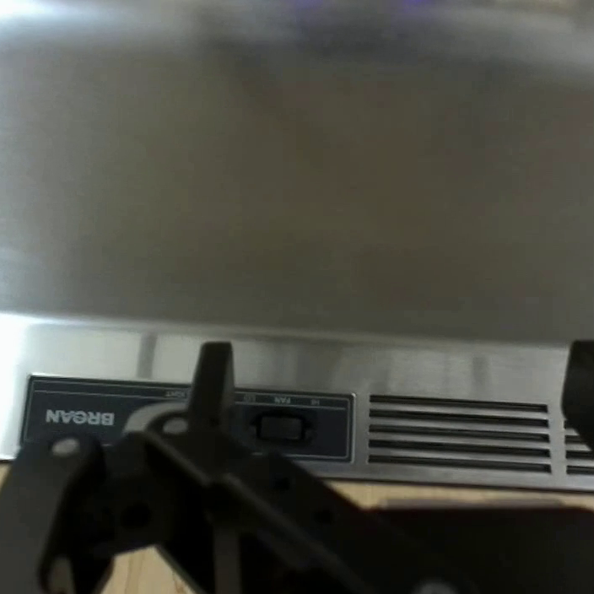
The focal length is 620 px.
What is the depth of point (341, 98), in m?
0.18
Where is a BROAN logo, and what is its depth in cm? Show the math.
Location: (59, 416)
Endpoints: (45, 415), (113, 419)
Size in pixels = √((113 − 45)² + (419 − 415)²) = 68 px
Real size ≈ 3.0 cm
Distance = focal length × real size / size in pixels = 620 × 3.0 / 68 = 27.4 cm
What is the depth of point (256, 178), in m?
0.20
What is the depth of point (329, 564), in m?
0.07
